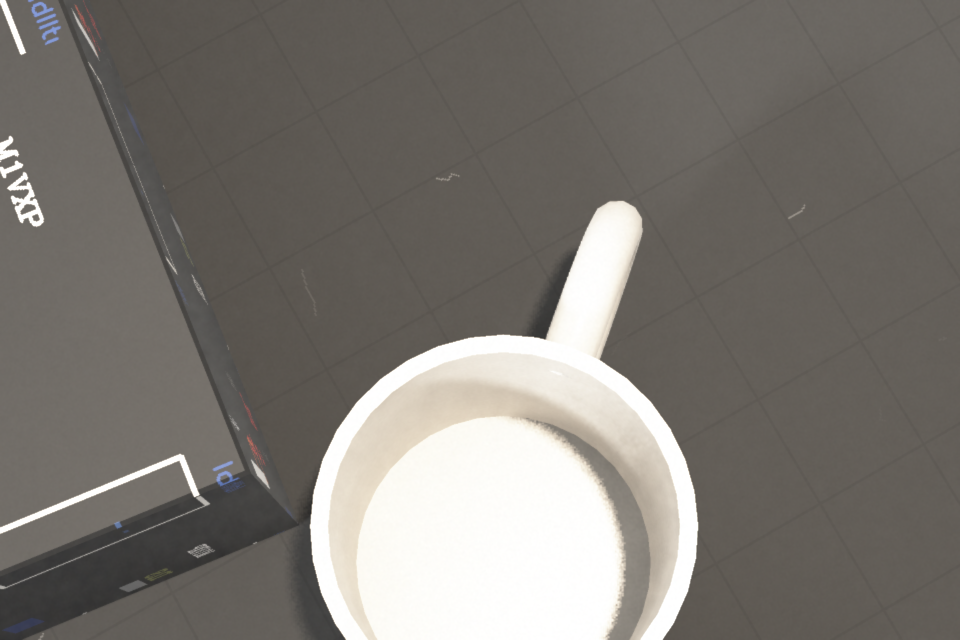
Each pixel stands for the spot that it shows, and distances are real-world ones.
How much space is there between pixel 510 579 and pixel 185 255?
3.77 inches

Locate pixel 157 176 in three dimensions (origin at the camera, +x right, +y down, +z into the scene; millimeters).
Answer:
(-69, -31, 485)

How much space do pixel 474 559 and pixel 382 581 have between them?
0.020 metres

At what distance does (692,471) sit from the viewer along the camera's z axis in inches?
19.04

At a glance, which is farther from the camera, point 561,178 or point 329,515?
point 561,178

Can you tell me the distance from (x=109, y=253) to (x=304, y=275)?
100mm

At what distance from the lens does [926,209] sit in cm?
49.4

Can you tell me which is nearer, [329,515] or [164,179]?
[329,515]

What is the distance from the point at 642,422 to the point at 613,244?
0.120 ft

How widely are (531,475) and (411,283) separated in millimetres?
50

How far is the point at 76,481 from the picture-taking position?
389 millimetres

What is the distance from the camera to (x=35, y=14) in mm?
404

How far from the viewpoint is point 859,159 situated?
0.496 m

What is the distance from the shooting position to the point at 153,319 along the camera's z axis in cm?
39.4

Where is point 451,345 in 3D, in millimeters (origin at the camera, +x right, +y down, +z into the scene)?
(-5, 5, 403)

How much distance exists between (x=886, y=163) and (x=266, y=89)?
13.7cm

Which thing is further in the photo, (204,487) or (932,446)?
(932,446)

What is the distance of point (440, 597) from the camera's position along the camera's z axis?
1.559 feet

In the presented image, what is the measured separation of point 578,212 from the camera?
1.622 feet

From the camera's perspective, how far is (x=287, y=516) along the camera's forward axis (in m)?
0.461

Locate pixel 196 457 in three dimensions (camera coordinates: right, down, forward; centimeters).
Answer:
(-4.9, 2.4, 38.9)
